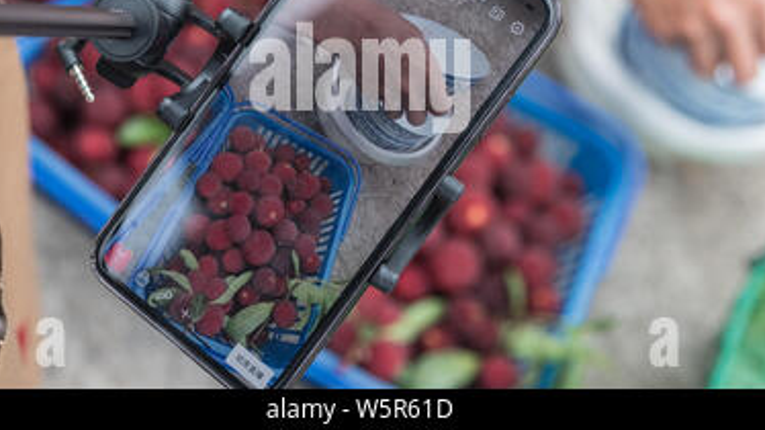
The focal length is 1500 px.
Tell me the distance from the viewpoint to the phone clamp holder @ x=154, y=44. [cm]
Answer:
44.0
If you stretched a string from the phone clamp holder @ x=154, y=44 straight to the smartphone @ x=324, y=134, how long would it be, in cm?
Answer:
7.5
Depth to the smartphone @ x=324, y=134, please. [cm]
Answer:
48.9
